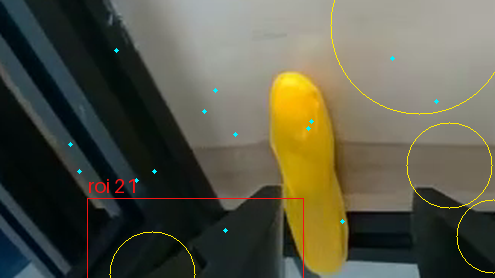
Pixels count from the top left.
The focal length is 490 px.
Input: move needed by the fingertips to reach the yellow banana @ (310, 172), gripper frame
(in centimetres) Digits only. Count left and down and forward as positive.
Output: (+0.8, -0.2, +1.3)
